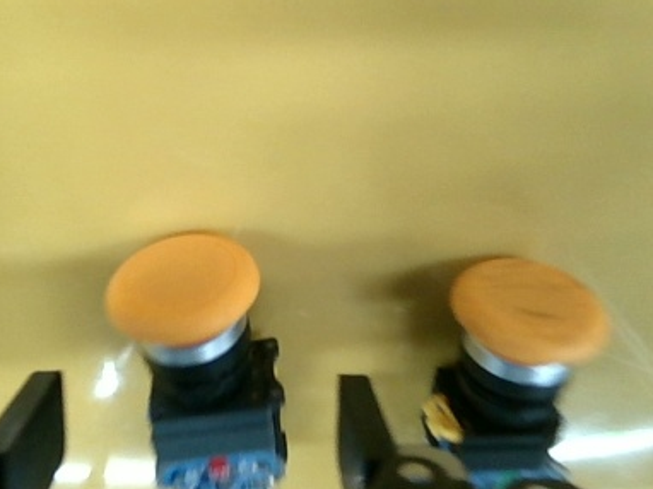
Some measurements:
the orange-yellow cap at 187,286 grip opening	3.9 cm.
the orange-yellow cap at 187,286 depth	16.8 cm.
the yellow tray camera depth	16.6 cm.
